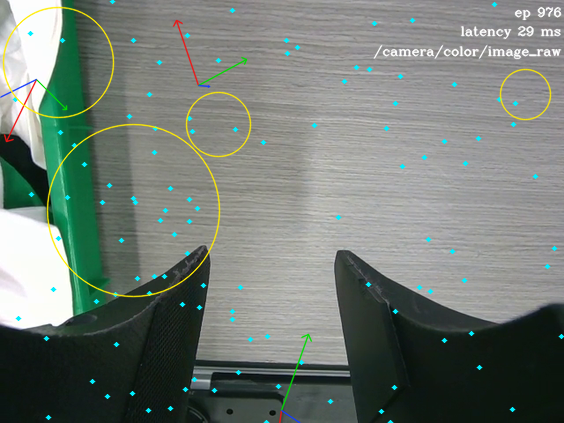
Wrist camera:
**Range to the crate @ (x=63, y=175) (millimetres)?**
216

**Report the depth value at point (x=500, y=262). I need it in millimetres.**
308

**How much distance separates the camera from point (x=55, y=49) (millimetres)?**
194

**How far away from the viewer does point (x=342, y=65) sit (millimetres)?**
269

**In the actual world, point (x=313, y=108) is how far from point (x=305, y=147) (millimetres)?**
31

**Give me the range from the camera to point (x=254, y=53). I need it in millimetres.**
265

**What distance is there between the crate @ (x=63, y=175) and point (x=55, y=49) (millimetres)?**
73

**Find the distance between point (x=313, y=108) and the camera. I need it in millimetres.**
275

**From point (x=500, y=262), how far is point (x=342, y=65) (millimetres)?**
222

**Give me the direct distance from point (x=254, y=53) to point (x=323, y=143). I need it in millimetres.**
88

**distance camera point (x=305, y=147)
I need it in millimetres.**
281

